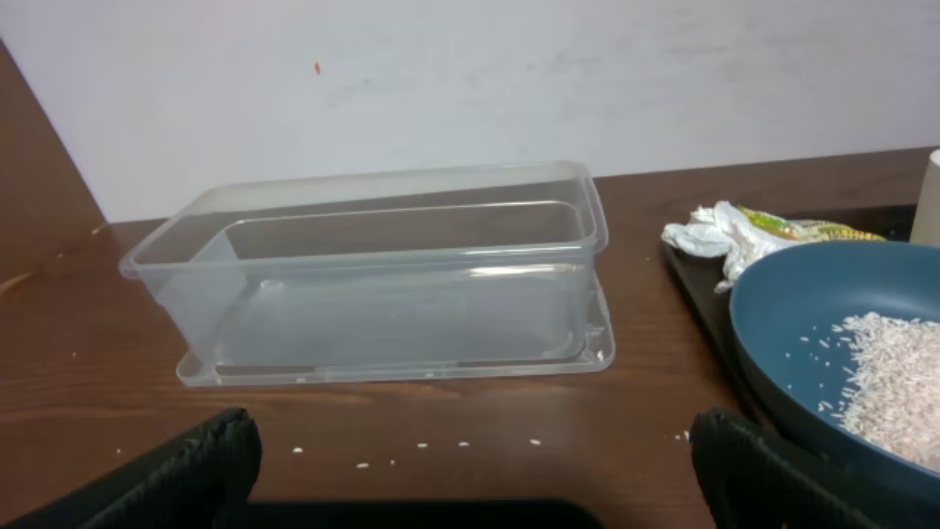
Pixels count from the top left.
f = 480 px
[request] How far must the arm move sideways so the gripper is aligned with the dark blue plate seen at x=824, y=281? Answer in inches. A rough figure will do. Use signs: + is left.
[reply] -10
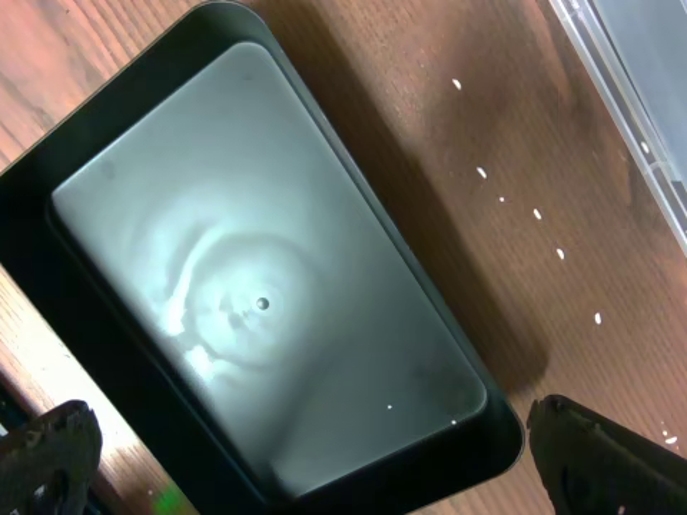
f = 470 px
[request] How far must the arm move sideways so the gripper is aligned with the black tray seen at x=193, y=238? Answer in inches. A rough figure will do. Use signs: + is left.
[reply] +3
